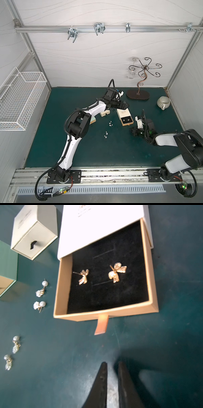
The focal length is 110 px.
Prompt: Is the gap between the fingertips and the white cardboard jewelry box at column 99, row 228 smaller than 30 cm?
(1) No
(2) Yes
Response: (2)

